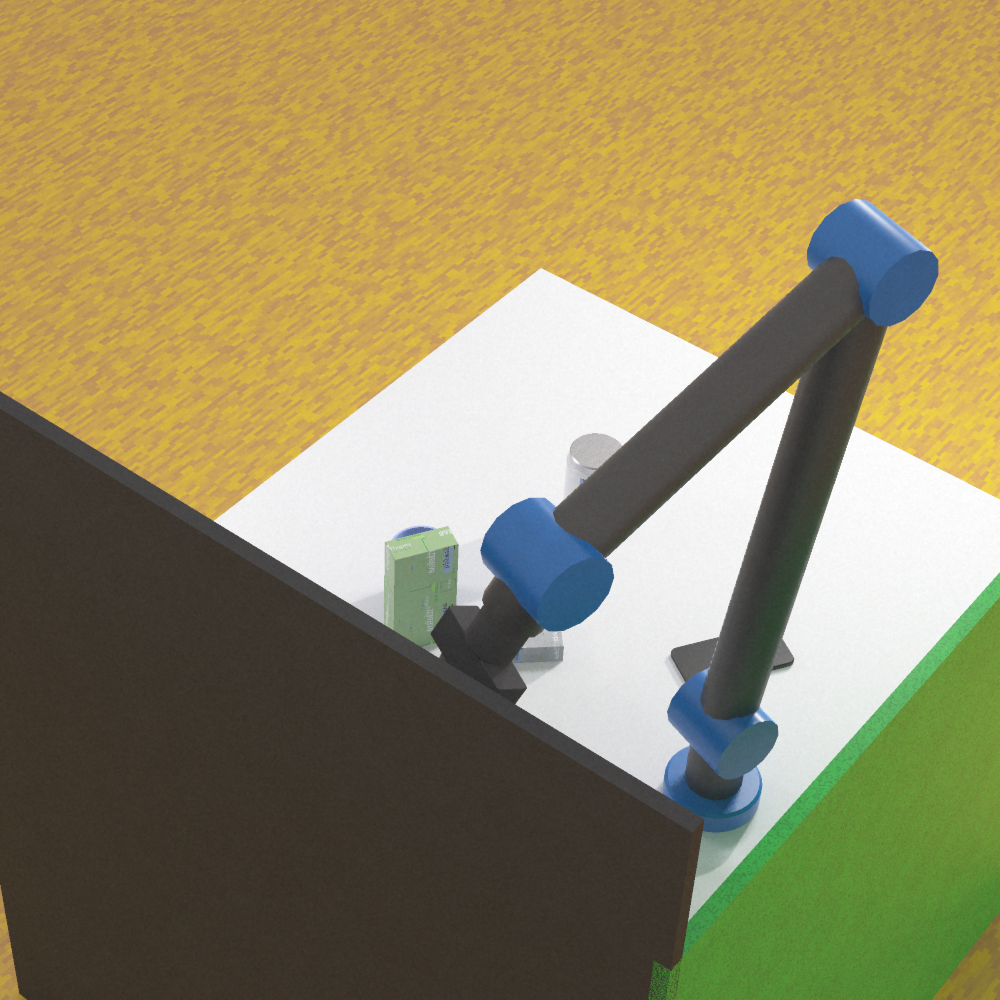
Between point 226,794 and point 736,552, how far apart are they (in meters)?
0.896

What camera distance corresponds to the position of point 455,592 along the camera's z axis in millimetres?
3013

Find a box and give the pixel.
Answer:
[419,582]

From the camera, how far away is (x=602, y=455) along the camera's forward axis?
124.40 inches

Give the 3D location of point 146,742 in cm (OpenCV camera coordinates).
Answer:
(-41.4, 28.4, 270.6)

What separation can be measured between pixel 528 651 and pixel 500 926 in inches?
25.98

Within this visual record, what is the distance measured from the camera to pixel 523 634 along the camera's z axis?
2.315 metres

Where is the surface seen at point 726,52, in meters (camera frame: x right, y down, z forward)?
(0.523, -1.032, 5.335)

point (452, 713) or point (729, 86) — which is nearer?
point (452, 713)

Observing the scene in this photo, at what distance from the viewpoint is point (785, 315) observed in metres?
2.345

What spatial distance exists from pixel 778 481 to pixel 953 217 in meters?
2.511

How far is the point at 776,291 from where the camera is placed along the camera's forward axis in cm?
469.3

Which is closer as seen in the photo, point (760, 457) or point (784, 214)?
point (760, 457)

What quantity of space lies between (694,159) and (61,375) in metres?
1.484

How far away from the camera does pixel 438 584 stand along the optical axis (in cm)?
299.0

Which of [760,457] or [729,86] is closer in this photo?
[760,457]

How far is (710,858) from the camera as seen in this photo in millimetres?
2825

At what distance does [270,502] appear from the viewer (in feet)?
10.661
